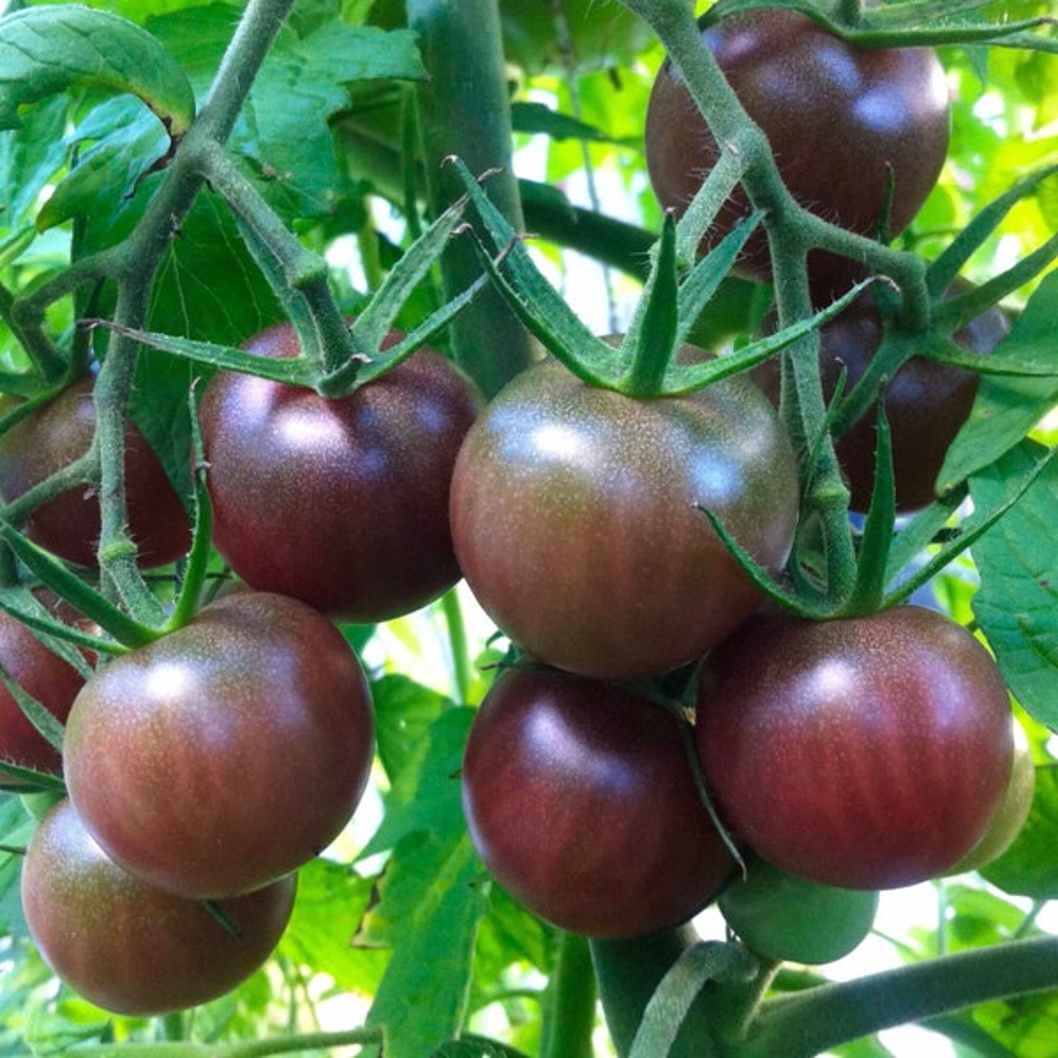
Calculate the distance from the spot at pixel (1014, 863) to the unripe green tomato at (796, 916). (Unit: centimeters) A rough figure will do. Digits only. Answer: 6
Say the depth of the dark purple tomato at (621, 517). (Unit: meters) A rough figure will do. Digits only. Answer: 0.20
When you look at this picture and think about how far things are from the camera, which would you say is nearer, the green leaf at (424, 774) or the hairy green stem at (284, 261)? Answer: hairy green stem
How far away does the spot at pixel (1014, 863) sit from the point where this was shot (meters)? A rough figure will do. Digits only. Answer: 0.28
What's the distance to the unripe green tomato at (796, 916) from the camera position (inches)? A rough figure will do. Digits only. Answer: 9
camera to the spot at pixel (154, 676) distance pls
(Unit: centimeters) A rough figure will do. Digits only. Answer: 21
